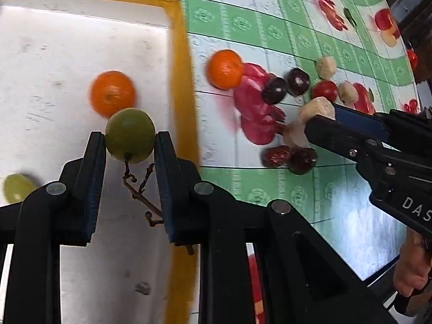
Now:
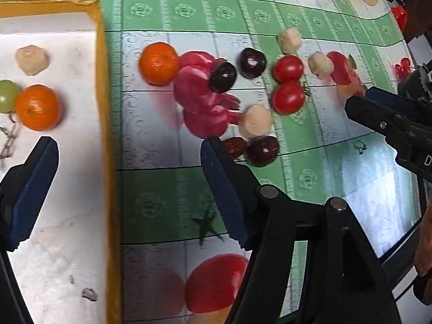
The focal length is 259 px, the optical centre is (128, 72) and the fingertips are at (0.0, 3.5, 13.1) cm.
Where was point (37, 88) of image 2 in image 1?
[115, 74]
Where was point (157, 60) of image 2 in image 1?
[228, 66]
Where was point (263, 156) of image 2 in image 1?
[304, 165]
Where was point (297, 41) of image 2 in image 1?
[333, 69]
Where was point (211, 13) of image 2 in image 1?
[264, 30]
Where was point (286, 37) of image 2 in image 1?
[325, 64]
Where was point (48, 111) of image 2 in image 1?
[125, 99]
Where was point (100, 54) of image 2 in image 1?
[179, 51]
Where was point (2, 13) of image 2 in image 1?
out of view
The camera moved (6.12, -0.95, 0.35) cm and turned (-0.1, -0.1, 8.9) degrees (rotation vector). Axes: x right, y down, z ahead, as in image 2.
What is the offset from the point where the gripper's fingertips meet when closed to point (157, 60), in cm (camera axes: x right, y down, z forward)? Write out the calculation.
Match in image 1: (228, 66)
Lens distortion: too large to triangulate
Depth by eye ≈ 20.8 cm
Right of the camera = (x - centre x) × depth / focal length = (157 - 128) × 20.8 / 259 = 2.3 cm
Down from the camera = (y - centre y) × depth / focal length = (60 - 72) × 20.8 / 259 = -1.0 cm
From the fingertips = (right, down, depth) - fingertips = (2.3, -1.0, 20.8) - (0.0, 3.5, 13.1) = (2.3, -4.5, 7.7) cm
If I closed now, would that point be between the fingertips? no
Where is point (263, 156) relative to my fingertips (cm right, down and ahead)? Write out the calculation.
Match in image 1: (304, 165)
Lens distortion: too large to triangulate
Depth by eye ≈ 17.4 cm
Right of the camera ≈ 10.4 cm
Down from the camera ≈ 6.5 cm
From the fingertips = (right, down, depth) - fingertips = (10.4, 6.5, 17.4) - (0.0, 3.5, 13.1) = (10.4, 3.0, 4.3) cm
If I closed now, would that point be between the fingertips? no
